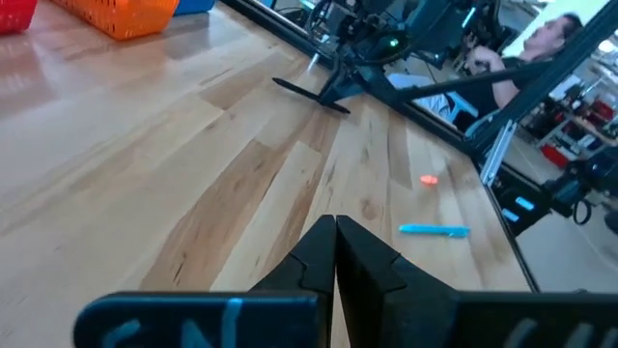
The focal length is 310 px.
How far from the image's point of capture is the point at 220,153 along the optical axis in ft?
0.988

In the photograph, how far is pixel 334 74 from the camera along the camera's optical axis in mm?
495

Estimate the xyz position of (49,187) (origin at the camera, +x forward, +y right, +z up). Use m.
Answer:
(0.197, -0.166, -0.007)

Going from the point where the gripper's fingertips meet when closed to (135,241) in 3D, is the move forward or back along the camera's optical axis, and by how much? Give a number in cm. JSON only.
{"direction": "forward", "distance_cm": 8.9}

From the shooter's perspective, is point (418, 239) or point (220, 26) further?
point (220, 26)

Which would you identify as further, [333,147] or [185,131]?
[333,147]

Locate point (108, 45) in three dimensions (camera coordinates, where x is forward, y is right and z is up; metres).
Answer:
(0.339, -0.222, 0.143)

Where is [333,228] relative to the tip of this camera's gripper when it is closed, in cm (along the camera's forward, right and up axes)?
(-1.8, -0.4, 0.4)

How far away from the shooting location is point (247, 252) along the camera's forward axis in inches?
9.22

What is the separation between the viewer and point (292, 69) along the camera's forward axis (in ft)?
1.851

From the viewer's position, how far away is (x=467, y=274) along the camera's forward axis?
35.8 cm

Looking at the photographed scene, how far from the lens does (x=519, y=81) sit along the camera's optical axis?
0.625 meters

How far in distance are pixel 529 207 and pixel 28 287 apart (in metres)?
0.866

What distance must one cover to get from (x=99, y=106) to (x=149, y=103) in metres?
0.044

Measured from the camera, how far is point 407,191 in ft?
1.429

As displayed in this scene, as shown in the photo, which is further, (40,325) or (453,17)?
(453,17)

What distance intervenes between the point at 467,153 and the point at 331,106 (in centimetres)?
37.6

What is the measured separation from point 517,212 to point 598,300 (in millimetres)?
835

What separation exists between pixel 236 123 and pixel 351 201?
0.515 feet

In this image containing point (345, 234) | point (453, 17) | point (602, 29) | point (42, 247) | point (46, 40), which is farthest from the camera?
point (602, 29)

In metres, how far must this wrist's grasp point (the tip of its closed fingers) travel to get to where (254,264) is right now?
0.138

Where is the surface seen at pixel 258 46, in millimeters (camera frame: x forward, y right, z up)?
(561, -95, 234)

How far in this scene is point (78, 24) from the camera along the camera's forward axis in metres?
0.340

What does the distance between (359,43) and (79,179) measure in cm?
38.4

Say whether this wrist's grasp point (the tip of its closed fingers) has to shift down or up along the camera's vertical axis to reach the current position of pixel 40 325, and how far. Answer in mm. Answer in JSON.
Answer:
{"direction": "down", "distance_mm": 51}

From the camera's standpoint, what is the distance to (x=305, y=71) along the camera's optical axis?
59.5 centimetres

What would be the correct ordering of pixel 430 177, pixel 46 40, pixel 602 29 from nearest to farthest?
pixel 46 40, pixel 430 177, pixel 602 29
